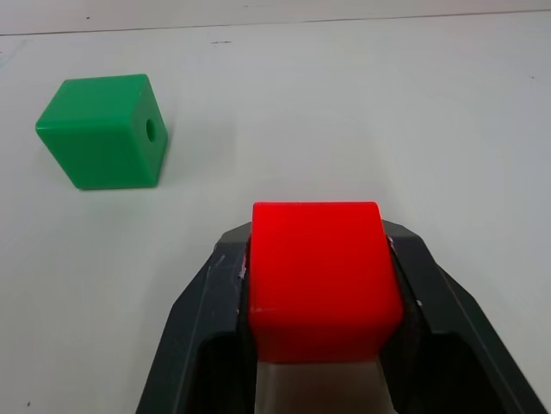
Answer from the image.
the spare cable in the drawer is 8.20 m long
Compute the norm of the vector from the red block at <321, 276> to the green block at <103, 132>. (Unit: millimetres)
84 millimeters.
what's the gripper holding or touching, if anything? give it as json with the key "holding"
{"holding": "red block"}
Depth of the red block at <321, 276> from the viewer in millimetres?
65 millimeters.
depth of pixel <349, 131>
(Unit: millimetres)
144 millimeters.
What distance separates pixel <225, 208> from the camera in millimetres?
118 millimeters.
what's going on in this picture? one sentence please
a black gripper has a red block between its jaws above a white surface, with a green block that has a hole in one side sitting nearby.
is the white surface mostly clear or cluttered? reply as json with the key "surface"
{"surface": "mostly clear"}
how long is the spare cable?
8.20 m
